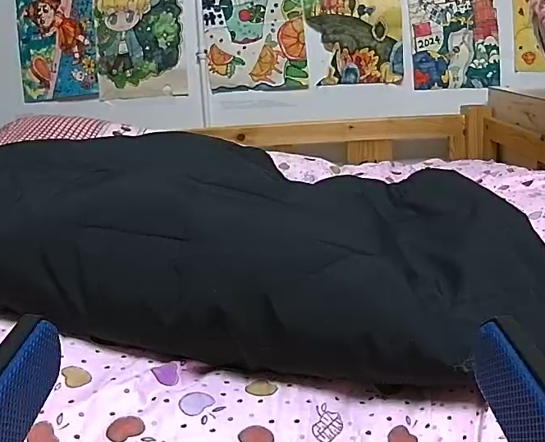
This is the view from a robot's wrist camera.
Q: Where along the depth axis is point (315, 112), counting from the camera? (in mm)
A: I'd estimate 1316 millimeters.
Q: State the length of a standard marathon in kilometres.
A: A standard marathon is 42.195 kilometres long.
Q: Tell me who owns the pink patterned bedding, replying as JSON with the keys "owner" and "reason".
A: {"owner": null, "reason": "The photo can't show who owns the bedding."}
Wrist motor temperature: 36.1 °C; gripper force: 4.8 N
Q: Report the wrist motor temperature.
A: 36.1 °C
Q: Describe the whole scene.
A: A large, puffy black item of fabric lies across a bed with pink patterned bedding and a wooden frame. Colourful drawings hang in a row on the pale wall behind it. Two blue and black gripper fingers reach in from the lower corners.
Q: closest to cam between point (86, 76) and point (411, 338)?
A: Closer: point (411, 338)
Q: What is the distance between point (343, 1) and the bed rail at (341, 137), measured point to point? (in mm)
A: About 356 millimeters.
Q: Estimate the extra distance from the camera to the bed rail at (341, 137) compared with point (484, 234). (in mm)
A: The bed rail at (341, 137) sits 920 millimeters further back.
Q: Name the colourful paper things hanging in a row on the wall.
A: Drawings or paintings
